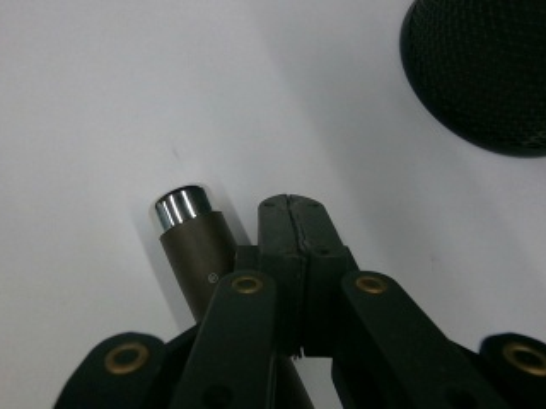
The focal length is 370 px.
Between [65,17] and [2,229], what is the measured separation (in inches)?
3.27

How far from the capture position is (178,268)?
0.290 ft

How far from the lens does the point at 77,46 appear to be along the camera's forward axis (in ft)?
0.438

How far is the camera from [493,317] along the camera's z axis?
0.118m

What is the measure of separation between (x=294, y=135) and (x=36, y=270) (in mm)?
93

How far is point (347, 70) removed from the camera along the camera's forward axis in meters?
0.141

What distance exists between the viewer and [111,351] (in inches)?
2.13

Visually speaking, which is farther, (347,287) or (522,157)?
(522,157)

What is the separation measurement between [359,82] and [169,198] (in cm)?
8.7

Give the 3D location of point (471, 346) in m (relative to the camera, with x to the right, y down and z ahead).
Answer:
(0.060, 0.043, 0.115)

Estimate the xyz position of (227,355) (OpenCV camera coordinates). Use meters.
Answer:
(-0.006, 0.021, 0.051)

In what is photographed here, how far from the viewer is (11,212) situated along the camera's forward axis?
0.373 feet

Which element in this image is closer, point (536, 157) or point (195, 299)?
point (195, 299)

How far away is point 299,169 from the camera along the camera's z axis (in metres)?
0.127

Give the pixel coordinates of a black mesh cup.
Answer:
(519, 69)

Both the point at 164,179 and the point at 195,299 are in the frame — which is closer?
the point at 195,299

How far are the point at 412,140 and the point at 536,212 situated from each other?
4.8 centimetres

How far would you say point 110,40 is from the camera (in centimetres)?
13.6

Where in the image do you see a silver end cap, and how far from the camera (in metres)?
[183,207], 0.091 metres
